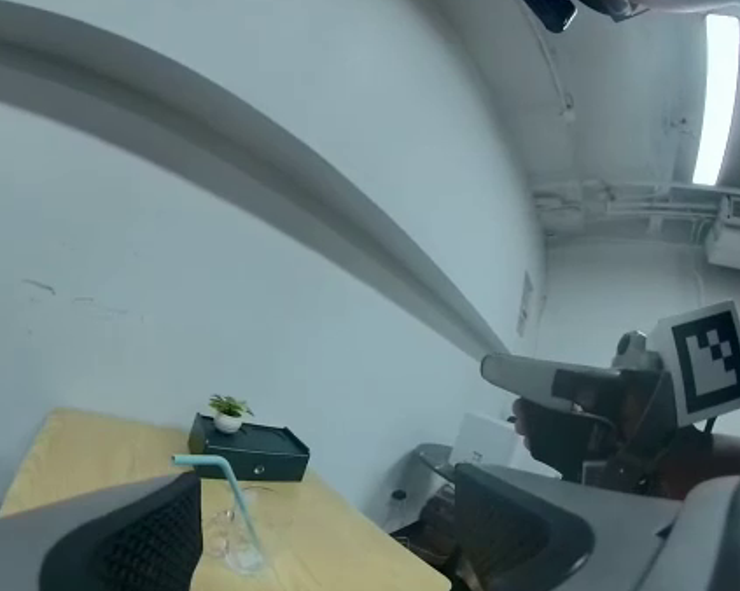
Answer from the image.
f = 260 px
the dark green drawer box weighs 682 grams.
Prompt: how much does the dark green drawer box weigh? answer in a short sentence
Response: the dark green drawer box weighs 682 grams.

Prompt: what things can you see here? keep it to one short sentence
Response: there's a wooden table with a small potted plant, a dark box with a drawer, a clear cup and a blue straw, plus gripper fingers and another handheld gripper with a black and white marker.

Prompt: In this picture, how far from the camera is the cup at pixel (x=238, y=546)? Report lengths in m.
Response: 0.197

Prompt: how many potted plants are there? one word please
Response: one

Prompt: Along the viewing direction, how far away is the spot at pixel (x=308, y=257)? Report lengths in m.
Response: 0.787

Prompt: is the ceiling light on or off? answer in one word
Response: on

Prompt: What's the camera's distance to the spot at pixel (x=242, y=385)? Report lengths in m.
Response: 0.628

